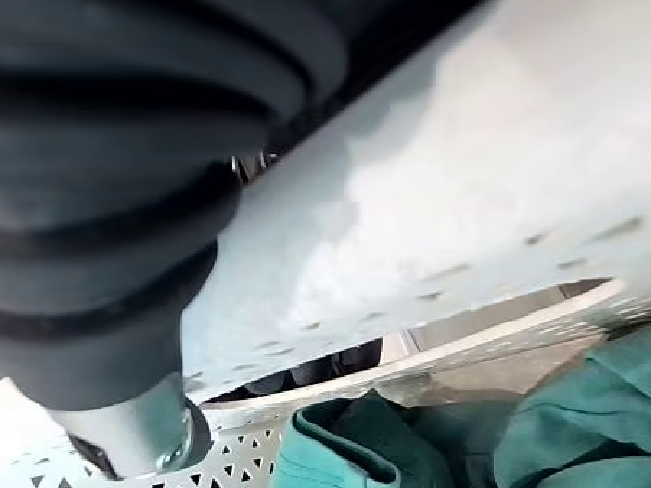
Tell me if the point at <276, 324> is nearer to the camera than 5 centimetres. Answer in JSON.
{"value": false}

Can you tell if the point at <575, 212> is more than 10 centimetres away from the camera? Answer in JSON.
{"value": false}

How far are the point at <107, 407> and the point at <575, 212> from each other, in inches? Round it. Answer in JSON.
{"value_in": 3}

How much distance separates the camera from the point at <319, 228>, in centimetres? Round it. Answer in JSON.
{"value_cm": 6}

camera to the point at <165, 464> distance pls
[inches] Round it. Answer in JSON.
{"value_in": 3}

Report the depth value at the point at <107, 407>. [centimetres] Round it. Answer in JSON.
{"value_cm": 7}

